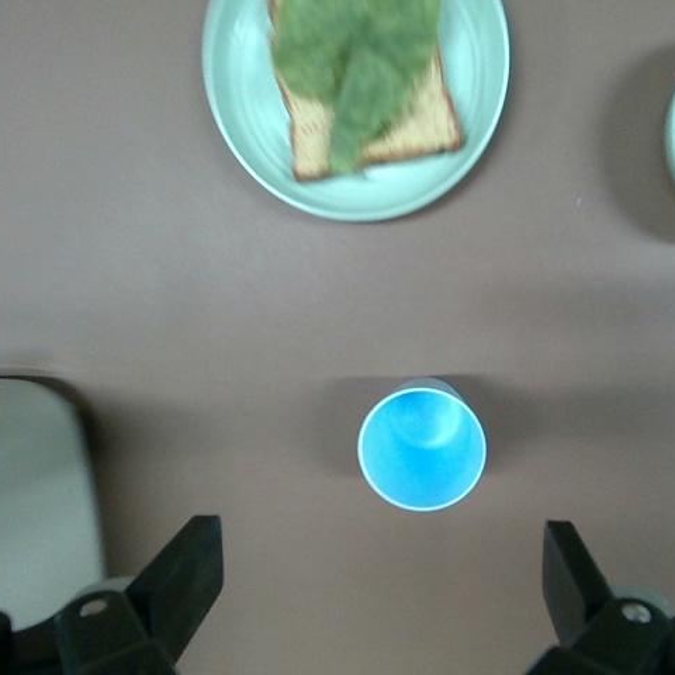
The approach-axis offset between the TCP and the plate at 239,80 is 22.3 centimetres.
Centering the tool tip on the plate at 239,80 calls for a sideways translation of 11.1 centimetres to the left.
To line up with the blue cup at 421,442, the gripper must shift right.
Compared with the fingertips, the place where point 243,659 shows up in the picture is lower.
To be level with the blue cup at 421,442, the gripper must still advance 24.7 centimetres.
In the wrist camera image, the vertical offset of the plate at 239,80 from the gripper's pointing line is 22.2 centimetres up.
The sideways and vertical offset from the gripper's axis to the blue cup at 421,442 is 1.2 centimetres to the right and 3.4 centimetres down.
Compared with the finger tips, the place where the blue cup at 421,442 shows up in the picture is higher.
